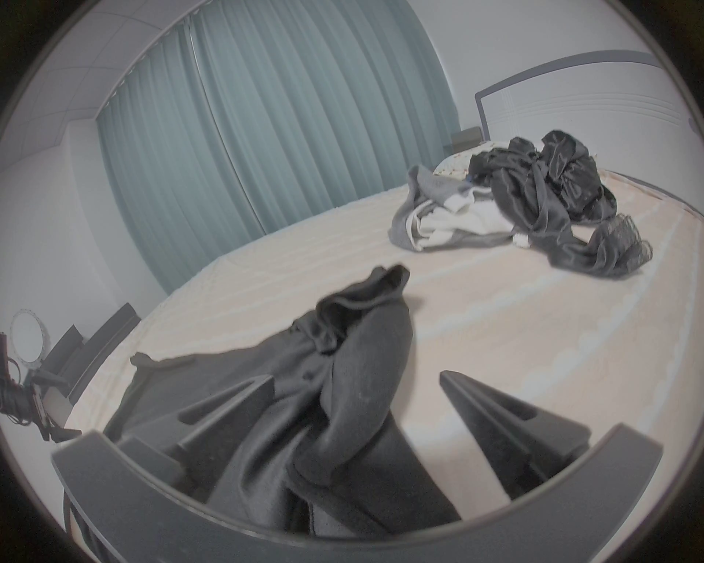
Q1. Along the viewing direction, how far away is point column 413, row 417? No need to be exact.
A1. 96 mm

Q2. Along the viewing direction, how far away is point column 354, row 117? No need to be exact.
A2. 1043 mm

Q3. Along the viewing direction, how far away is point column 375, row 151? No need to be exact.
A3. 1165 mm

